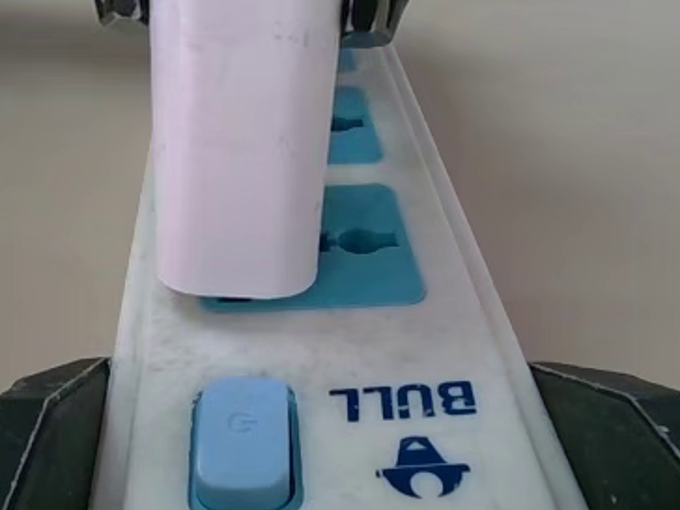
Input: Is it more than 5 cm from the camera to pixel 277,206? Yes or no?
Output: Yes.
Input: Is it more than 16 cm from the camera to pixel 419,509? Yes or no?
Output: No.
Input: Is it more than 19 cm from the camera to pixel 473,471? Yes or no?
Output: No.
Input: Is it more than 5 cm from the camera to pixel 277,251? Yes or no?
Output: Yes.
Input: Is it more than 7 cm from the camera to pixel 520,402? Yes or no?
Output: Yes.
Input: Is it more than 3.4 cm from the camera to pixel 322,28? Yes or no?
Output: Yes.
